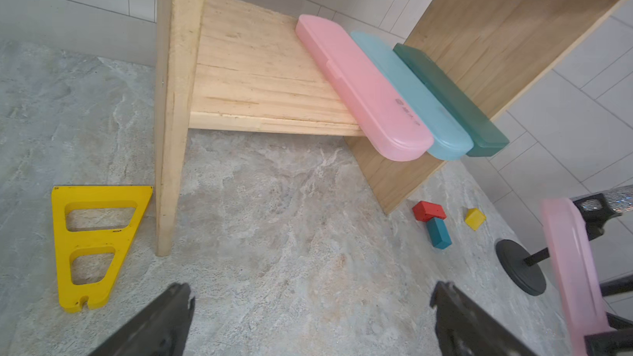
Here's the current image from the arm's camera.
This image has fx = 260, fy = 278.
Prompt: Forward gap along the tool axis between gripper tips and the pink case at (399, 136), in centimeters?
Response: 15.3cm forward.

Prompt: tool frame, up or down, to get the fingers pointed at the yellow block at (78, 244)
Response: The gripper should go down.

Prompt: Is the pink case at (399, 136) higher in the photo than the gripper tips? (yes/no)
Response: Yes.

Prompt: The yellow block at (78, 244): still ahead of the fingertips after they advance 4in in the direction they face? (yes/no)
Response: yes

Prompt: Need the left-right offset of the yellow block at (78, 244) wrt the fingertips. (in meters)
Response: Best guess: 0.241m left.

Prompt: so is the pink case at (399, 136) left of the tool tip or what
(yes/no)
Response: no

